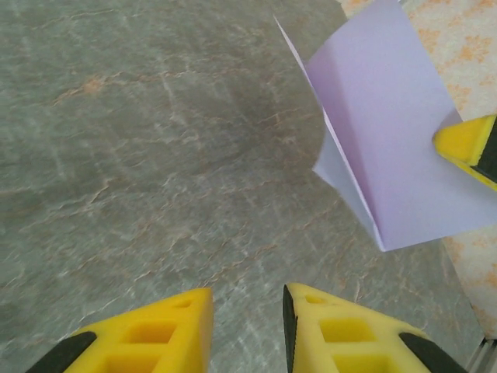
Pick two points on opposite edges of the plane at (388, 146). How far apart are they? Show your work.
Physical span ~ 17.9 cm
Edges: (334, 33), (433, 238)
Apparent span = sqrt((433 - 334)**2 + (238 - 33)**2) = 228 px
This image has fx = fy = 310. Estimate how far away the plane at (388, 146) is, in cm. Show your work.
Depth = focal length * physical span / apparent span = 310 * 17.9 / 228 = 24.3 cm
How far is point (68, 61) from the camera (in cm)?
21.1
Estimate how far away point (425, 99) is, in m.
0.221
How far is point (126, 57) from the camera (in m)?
0.244
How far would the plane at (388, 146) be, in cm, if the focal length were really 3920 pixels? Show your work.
Depth = focal length * physical span / apparent span = 3920 * 17.9 / 228 = 307.8 cm
